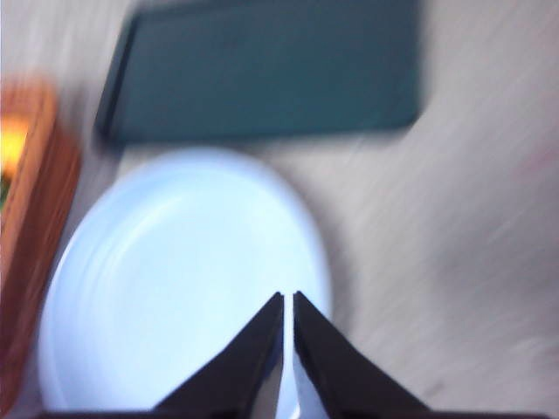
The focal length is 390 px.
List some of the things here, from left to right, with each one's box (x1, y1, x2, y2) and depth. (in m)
brown wooden box: [0, 79, 80, 416]; 0.287 m
light blue plate: [38, 148, 330, 419]; 0.281 m
dark green tray: [96, 0, 419, 146]; 0.310 m

